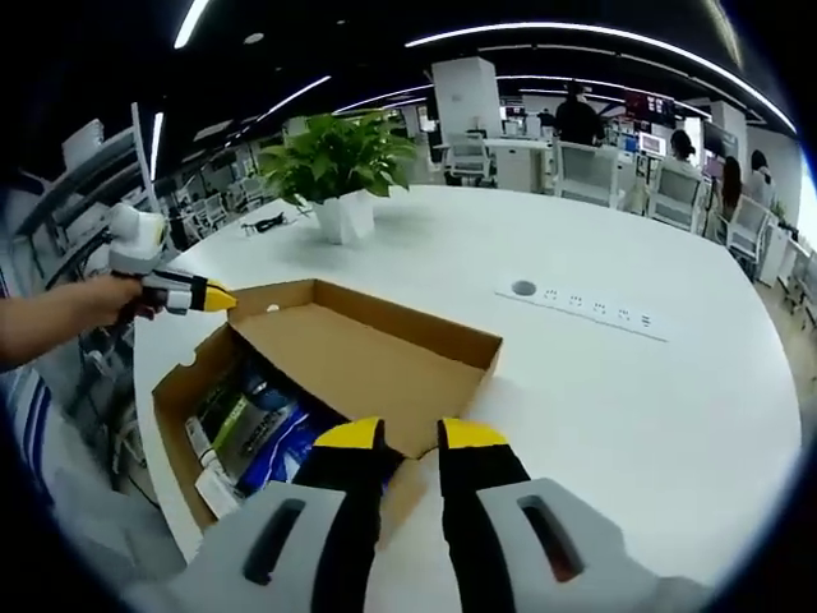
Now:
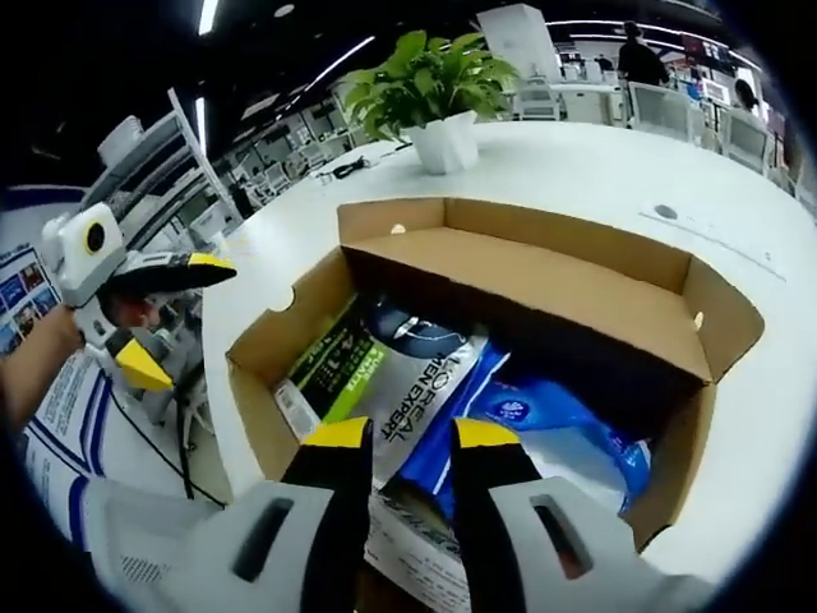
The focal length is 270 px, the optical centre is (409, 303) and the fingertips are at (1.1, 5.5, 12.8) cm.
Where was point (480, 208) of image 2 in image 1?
[338, 293]
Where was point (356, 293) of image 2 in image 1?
[239, 355]
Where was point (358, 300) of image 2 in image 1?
[239, 361]
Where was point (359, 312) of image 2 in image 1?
[237, 372]
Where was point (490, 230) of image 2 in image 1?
[343, 311]
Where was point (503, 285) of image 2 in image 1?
[308, 372]
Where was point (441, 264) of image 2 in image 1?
[278, 351]
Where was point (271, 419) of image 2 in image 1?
[182, 442]
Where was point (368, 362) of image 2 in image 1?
[237, 408]
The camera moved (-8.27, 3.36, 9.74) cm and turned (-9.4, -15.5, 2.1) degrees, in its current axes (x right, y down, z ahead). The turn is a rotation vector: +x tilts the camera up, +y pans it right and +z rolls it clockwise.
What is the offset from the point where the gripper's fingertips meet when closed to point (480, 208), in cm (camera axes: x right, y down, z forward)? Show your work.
Same point in image 1: (338, 293)
Lens distortion: too large to triangulate
Depth by eye: about 28.9 cm
Right of the camera: about 8.1 cm
Down from the camera: about -10.8 cm
From the fingertips = (right, down, depth) - fingertips = (8.1, -10.8, 28.9) - (1.1, 5.5, 12.8) = (7.0, -16.3, 16.1) cm
Between the fingers? no
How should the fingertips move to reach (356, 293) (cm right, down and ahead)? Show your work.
Same point in image 1: (239, 355)
Lens distortion: too large to triangulate
Depth by eye: about 26.7 cm
Right of the camera = (x - centre x) * depth / focal length = (356 - 409) * 26.7 / 270 = -5.2 cm
Down from the camera = (y - centre y) * depth / focal length = (293 - 303) * 26.7 / 270 = -1.0 cm
From the fingertips = (right, down, depth) - fingertips = (-5.2, -1.0, 26.7) - (1.1, 5.5, 12.8) = (-6.3, -6.5, 13.9) cm
Between the fingers? no
